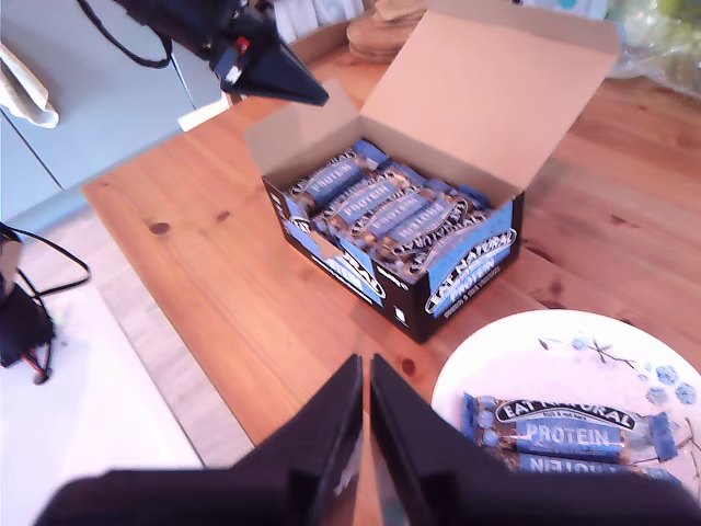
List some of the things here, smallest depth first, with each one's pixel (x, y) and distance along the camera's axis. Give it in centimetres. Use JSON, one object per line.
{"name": "blue protein bar", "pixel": [527, 462], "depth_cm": 33.7}
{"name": "blue protein bar", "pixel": [581, 432], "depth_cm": 34.4}
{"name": "white floral plate", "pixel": [549, 355], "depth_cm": 40.8}
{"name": "cardboard snack box", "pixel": [481, 93], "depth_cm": 48.7}
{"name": "blue protein bar", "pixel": [317, 191], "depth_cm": 53.5}
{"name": "clear plastic bag", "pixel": [661, 39], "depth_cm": 61.1}
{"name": "white towel", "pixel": [22, 93], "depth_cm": 167.9}

